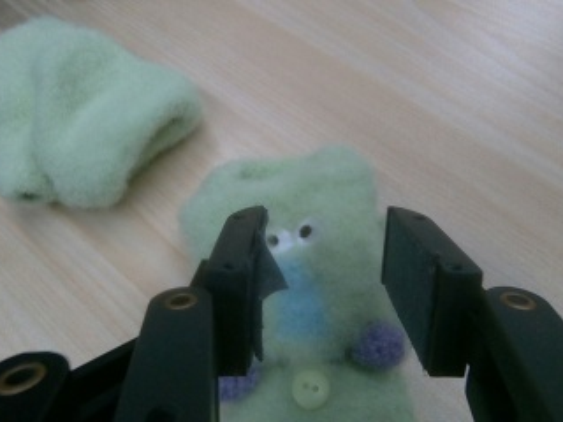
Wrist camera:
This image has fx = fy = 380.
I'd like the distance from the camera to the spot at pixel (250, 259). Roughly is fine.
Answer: 0.08 m.
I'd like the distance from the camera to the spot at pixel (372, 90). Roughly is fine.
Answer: 0.18 m.
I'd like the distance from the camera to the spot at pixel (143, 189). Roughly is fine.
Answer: 0.16 m.
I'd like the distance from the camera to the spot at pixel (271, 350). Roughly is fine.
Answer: 0.12 m.
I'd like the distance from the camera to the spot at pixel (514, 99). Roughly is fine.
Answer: 0.17 m.
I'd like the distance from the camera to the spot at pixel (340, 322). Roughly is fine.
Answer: 0.12 m.
